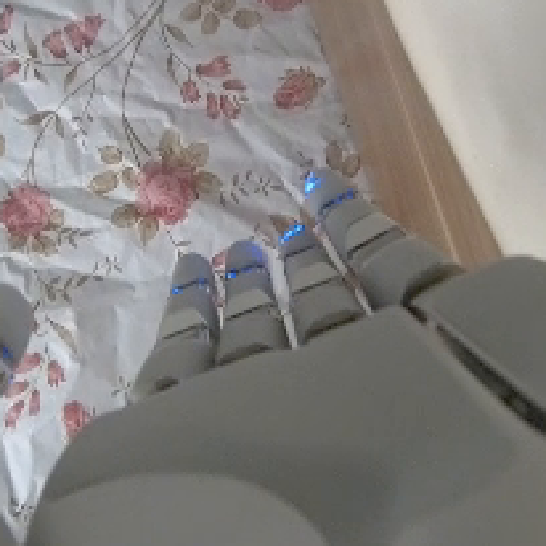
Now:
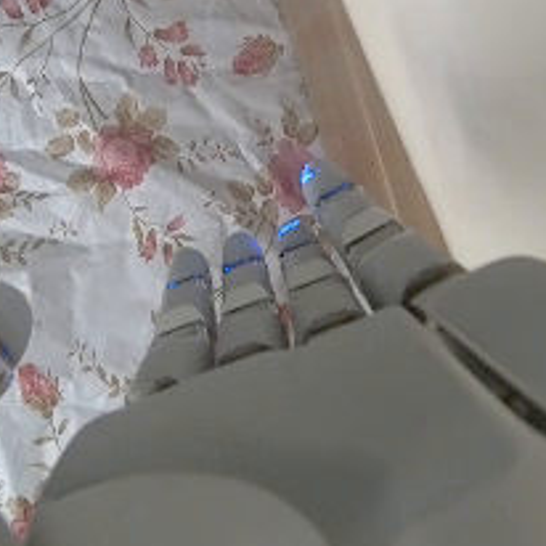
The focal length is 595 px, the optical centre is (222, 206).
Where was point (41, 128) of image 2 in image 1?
[85, 165]
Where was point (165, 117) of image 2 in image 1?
[207, 152]
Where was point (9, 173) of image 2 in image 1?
[54, 210]
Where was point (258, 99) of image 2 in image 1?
[300, 131]
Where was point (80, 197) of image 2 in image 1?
[124, 233]
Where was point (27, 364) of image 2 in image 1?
[72, 401]
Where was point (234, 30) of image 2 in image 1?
[275, 63]
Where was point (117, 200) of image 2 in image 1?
[161, 235]
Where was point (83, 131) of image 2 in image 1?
[126, 167]
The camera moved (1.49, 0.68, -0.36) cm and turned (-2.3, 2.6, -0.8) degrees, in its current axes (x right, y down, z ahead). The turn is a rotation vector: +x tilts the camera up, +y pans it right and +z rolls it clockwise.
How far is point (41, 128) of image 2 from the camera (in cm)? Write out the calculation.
Same point in image 1: (85, 165)
Lens distortion: small, but non-square pixels can throw off triangulation
Depth by eye ≈ 52.4 cm
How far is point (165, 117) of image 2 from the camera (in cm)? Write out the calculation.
Same point in image 1: (207, 152)
Lens distortion: small, but non-square pixels can throw off triangulation
Depth by eye ≈ 53.1 cm
